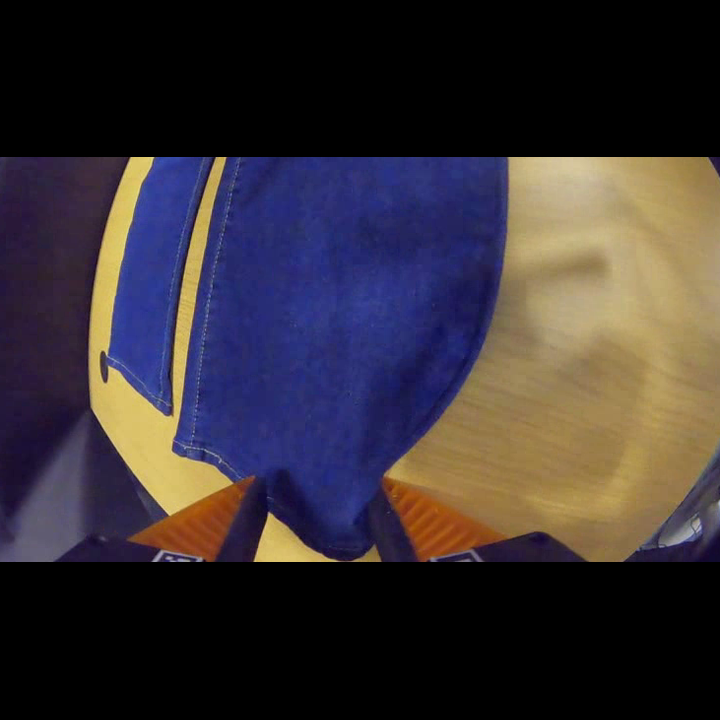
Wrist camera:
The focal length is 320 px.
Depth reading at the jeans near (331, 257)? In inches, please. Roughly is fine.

The jeans near (331, 257) is at a depth of 5 inches.

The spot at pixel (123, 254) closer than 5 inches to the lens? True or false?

False.

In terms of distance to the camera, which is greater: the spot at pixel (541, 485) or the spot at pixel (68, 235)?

Looking at the spot at pixel (541, 485) and the spot at pixel (68, 235), the one further back is the spot at pixel (68, 235).

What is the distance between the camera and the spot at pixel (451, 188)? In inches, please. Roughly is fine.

Seen from the camera, the spot at pixel (451, 188) lies at a depth of 4 inches.

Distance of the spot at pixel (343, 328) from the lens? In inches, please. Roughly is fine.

The camera is separated from the spot at pixel (343, 328) by 5 inches.

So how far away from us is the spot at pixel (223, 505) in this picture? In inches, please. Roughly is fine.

The camera is separated from the spot at pixel (223, 505) by 4 inches.

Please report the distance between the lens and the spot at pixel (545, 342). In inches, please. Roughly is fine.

From where the picture was taken, the spot at pixel (545, 342) is about 4 inches away.

